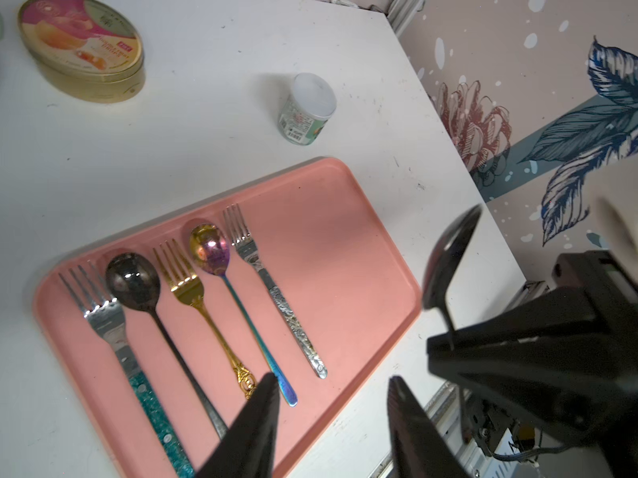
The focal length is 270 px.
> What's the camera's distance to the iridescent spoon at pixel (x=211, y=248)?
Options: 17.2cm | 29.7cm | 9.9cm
29.7cm
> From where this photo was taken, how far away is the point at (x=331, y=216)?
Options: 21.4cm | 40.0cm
40.0cm
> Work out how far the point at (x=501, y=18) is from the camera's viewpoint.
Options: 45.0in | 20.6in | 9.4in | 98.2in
20.6in
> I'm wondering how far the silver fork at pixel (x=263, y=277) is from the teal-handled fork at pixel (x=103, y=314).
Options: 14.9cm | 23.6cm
14.9cm
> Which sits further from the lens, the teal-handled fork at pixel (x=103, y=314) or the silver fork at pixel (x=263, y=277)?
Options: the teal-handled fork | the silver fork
the silver fork
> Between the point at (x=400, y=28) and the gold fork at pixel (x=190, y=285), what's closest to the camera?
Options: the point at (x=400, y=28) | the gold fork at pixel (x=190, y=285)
the gold fork at pixel (x=190, y=285)
